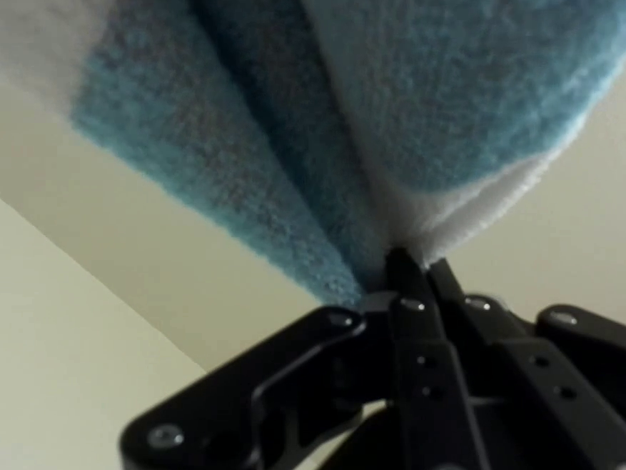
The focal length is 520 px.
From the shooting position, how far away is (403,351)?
3.96 inches

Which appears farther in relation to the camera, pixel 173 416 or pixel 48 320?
pixel 48 320

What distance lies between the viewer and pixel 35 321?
682 millimetres

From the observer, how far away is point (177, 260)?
0.80m

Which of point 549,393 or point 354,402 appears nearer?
point 549,393

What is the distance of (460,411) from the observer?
3.29 inches

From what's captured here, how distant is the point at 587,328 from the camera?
0.12m

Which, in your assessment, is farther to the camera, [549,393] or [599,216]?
[599,216]

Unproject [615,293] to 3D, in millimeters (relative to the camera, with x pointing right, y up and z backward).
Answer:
(509, -99, -871)

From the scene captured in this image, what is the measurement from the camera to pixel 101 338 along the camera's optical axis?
76.5 centimetres

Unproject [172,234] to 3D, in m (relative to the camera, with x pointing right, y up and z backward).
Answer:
(-0.207, 0.001, -0.776)

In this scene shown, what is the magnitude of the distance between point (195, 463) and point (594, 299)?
93.6cm

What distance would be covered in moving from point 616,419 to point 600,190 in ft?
2.53

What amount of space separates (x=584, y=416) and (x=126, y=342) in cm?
80.9

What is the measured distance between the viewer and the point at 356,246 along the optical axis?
153 millimetres

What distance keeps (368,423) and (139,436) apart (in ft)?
0.13

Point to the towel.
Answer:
(477, 81)

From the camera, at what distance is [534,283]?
84.8cm
